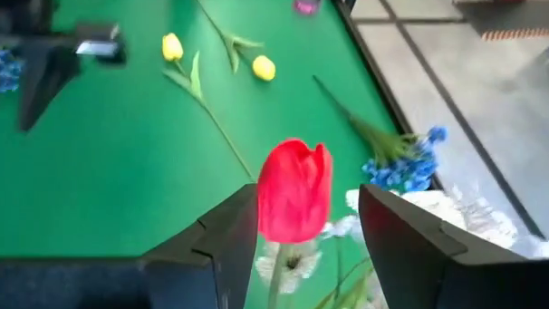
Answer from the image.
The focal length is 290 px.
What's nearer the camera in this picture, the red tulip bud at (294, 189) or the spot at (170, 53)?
the red tulip bud at (294, 189)
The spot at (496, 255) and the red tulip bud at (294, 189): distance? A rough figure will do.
approximately 7 centimetres
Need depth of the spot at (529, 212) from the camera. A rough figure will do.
approximately 160 centimetres
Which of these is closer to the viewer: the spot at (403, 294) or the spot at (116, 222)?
the spot at (403, 294)
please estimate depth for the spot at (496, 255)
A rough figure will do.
approximately 6 centimetres
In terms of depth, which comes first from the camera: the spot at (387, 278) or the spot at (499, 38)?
the spot at (387, 278)
